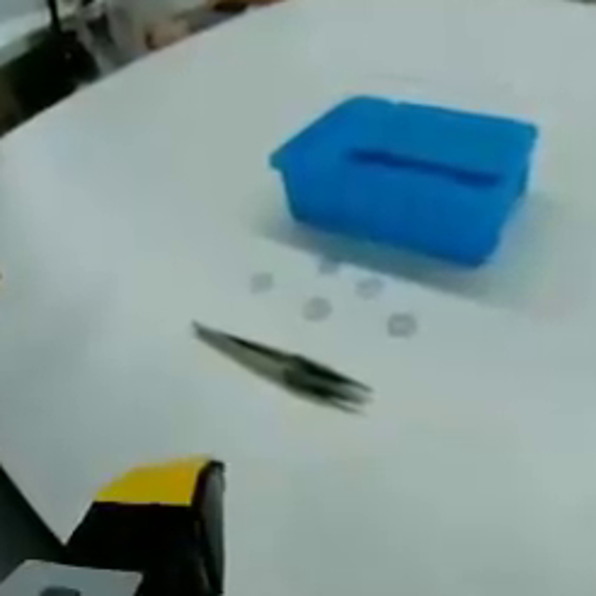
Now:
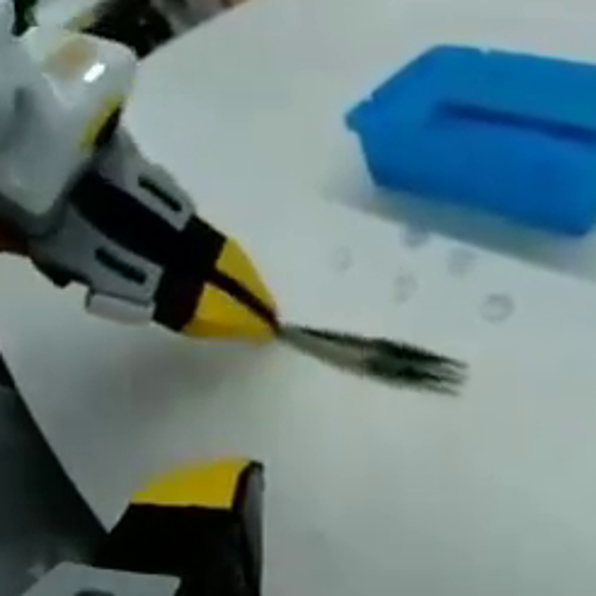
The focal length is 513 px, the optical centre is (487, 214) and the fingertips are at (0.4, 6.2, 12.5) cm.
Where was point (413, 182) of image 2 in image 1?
[328, 218]
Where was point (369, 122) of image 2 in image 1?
[290, 162]
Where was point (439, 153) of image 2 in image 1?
[351, 192]
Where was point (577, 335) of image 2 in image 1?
[476, 352]
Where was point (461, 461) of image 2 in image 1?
[372, 463]
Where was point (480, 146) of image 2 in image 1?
[388, 187]
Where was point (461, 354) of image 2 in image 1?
[365, 378]
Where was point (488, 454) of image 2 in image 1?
[396, 456]
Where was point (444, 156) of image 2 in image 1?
[356, 195]
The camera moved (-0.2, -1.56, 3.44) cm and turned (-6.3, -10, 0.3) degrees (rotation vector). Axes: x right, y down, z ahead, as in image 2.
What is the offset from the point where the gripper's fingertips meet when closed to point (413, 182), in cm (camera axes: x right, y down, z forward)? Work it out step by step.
Match in image 1: (328, 218)
Lens distortion: small
Corrected for the turn = (328, 218) rotated by (6.3, 10, -0.3) degrees = (421, 163)
Shift in y = 163 - 182 = -19 px
Pixels from centre = 163 - 214 = -51 px
Depth = (focal length · move down - pixels from centre · move ahead) / shift = (513 · (-1.56) - (-51) · 3.44) / (-19) = (-800.28 - (-175.44)) / (-19) = -624.84 / (-19) = 32.9 cm
Right of the camera = (x - centre x) · depth / focal length = (413 - 487) · 32.9 / 513 = -4.7 cm
Down from the camera = (y - centre y) · depth / focal length = (182 - 214) · 32.9 / 513 = -2.1 cm
From the fingertips = (right, down, depth) - fingertips = (-4.7, -2.1, 32.9) - (0.4, 6.2, 12.5) = (-5.1, -8.3, 20.4) cm
Between the fingers? no
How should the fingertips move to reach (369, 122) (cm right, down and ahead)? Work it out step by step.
Match in image 1: (290, 162)
Lens distortion: too large to triangulate
Estimated depth ≈ 31.5 cm
Right of the camera ≈ -7.5 cm
Down from the camera ≈ -5.8 cm
From the fingertips = (right, down, depth) - fingertips = (-7.5, -5.8, 31.5) - (0.4, 6.2, 12.5) = (-7.9, -12.0, 19.0) cm
Between the fingers? no
